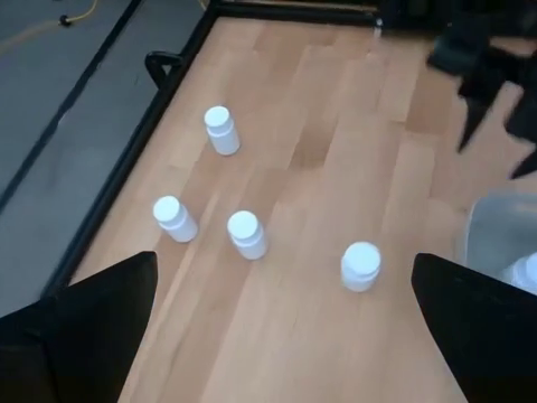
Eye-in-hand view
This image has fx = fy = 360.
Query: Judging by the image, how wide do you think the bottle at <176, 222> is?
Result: 3.8 cm
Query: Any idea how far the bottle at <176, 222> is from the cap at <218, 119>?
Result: 15.8 cm
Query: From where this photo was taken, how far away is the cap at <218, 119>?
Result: 50.8 cm
